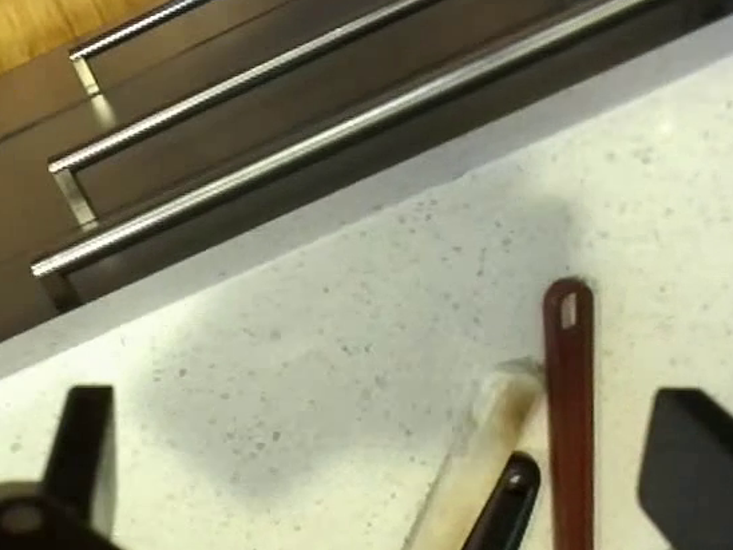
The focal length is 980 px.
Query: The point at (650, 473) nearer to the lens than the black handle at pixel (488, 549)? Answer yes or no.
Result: Yes
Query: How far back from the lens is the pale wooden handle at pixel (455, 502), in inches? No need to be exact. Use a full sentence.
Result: The pale wooden handle at pixel (455, 502) lies at roughly 17 inches from the camera.
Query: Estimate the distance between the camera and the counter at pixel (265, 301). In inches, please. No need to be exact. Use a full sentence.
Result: In this image, the depth of the counter at pixel (265, 301) is roughly 16 inches.
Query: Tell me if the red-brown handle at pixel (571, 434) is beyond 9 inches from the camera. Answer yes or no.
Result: Yes
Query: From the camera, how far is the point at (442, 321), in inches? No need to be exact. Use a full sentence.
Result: The distance between the camera and the point at (442, 321) comes out to 17 inches.
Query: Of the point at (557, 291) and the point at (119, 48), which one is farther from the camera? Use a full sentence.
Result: From the camera's viewpoint, the farther of the point at (119, 48) and the point at (557, 291) is the point at (119, 48).
